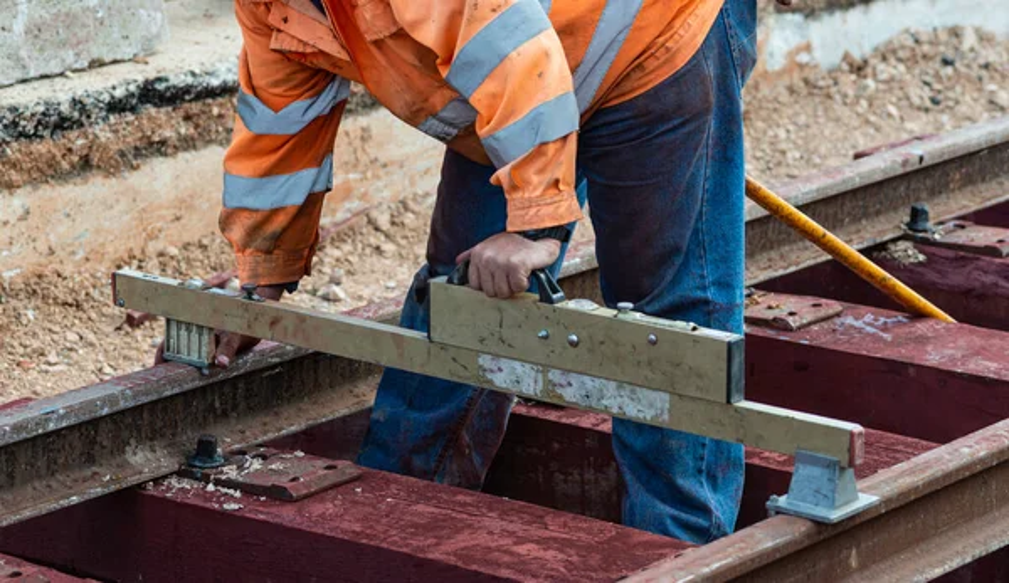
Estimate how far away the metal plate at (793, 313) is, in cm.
760.5
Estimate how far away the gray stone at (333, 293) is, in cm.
973.0
